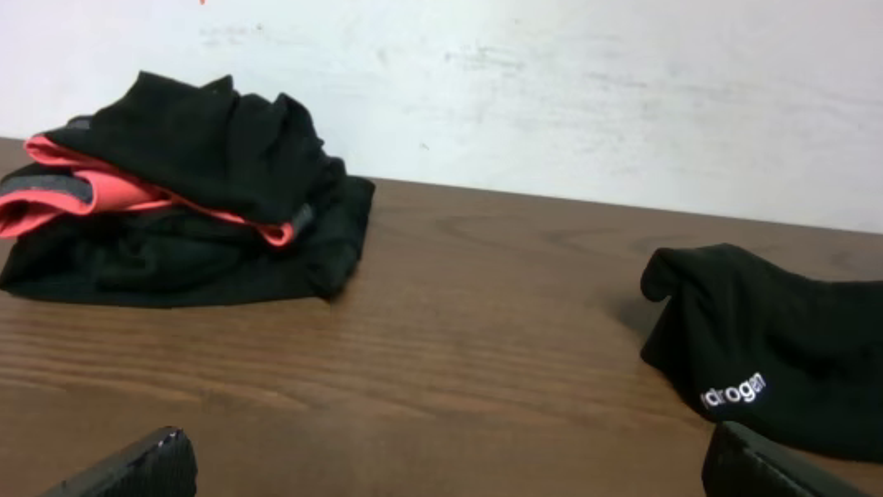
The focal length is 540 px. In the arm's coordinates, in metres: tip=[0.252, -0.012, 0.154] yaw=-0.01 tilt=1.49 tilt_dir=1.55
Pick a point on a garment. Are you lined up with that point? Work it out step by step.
Garment: pixel (816, 360)
Spot straight below the gripper: below the image
Gap right in the image ≈ 0.266 m
Gap up in the image ≈ 0.202 m
Image right, in the arm's axes = (cos(yaw), sin(yaw)) = (cos(-0.01), sin(-0.01)) = (1.000, -0.010)
Image up, in the arm's axes = (-sin(yaw), cos(yaw)) = (0.010, 1.000)
Move = gap right × image right + gap up × image up = 0.266 × (1.000, -0.010) + 0.202 × (0.010, 1.000) = (0.268, 0.199) m
Goal = tip + move = (0.252, -0.012) + (0.268, 0.199) = (0.520, 0.187) m
Length of the move = √(0.268² + 0.199²) = 0.334 m
Lined up (within 0.02 m)? 0.334 ≥ 0.02, so no
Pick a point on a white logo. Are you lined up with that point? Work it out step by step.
White logo: pixel (717, 397)
Spot straight below the gripper: below the image
Gap right in the image ≈ 0.200 m
Gap up in the image ≈ 0.184 m
Image right, in the arm's axes = (cos(yaw), sin(yaw)) = (cos(-0.01), sin(-0.01)) = (1.000, -0.010)
Image up, in the arm's axes = (-sin(yaw), cos(yaw)) = (0.010, 1.000)
Move = gap right × image right + gap up × image up = 0.200 × (1.000, -0.010) + 0.184 × (0.010, 1.000) = (0.202, 0.182) m
Goal = tip + move = (0.252, -0.012) + (0.202, 0.182) = (0.454, 0.170) m
Length of the move = √(0.202² + 0.182²) = 0.272 m
Lined up (within 0.02 m)? 0.272 ≥ 0.02, so no
